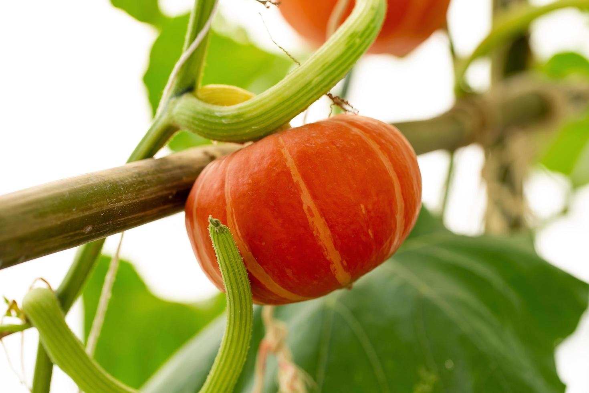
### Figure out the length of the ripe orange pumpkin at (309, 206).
12.5 centimeters

